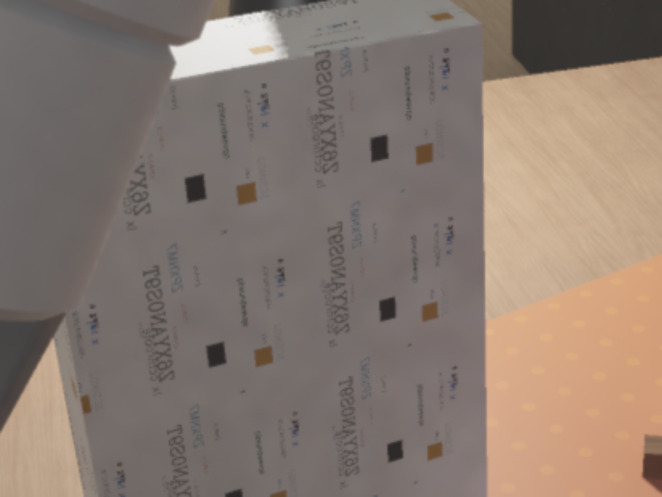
If I'm looking through this camera, how far away is the block near (659, 457)? Reply in plain English.
The block near (659, 457) sits about 29.9 inches away.
How far does the spot at pixel (98, 483) lie from the point of view of this shot? Reply in plain English.
24.1 inches from the camera.
Farther one, the spot at pixel (502, 410) or the spot at pixel (190, 394)? Reply in plain English.
the spot at pixel (502, 410)
In this picture, how far from the camera is the spot at pixel (7, 12)? Reply in plain English.
Depth: 10.5 inches.
How far back from the lens is the spot at pixel (365, 250)? Reply in plain English.
24.0 inches, roughly.
